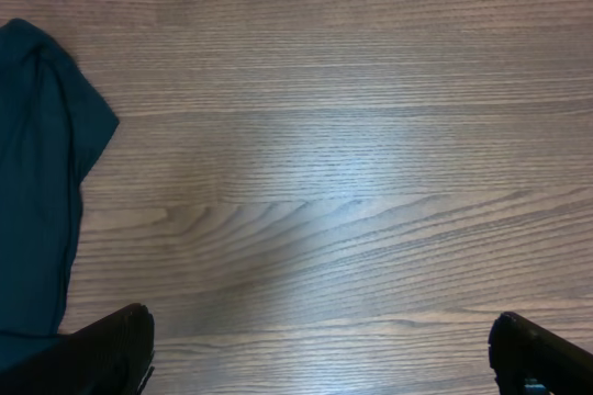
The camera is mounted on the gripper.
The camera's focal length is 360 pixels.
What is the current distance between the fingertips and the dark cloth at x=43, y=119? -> approx. 326 millimeters
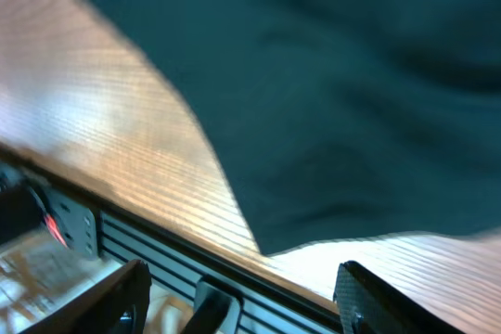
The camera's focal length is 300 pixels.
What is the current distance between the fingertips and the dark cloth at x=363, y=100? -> approx. 139 millimeters
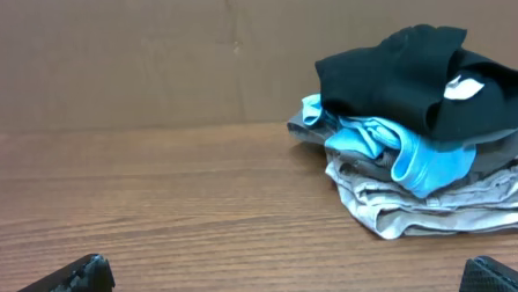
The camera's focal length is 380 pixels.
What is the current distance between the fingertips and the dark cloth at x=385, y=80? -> approx. 315 millimeters
